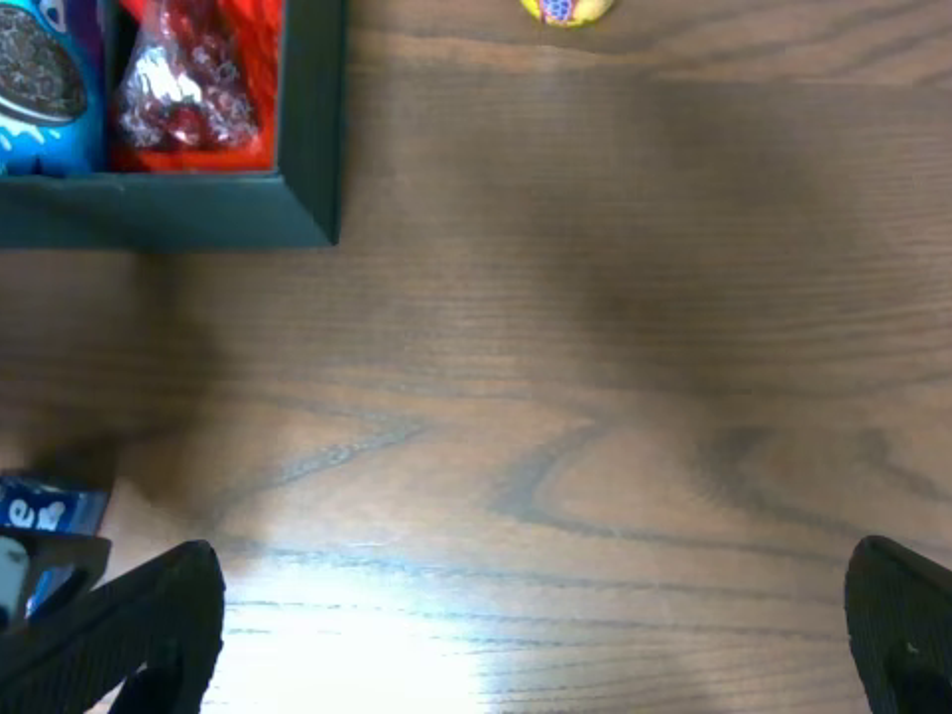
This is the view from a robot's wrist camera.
(1) sideways move needed to align with the blue mint packet at [26, 504]?
[A] left by 8 inches
[B] right by 8 inches
Solution: A
(2) Are my finger tips less than 6 inches off from the red pouch at [199, 32]?
[A] Yes
[B] No
Solution: B
(3) find the forward offset of the blue mint packet at [26, 504] from the fingertips along the gripper's pointing direction
[A] 2 inches
[B] 5 inches
Solution: B
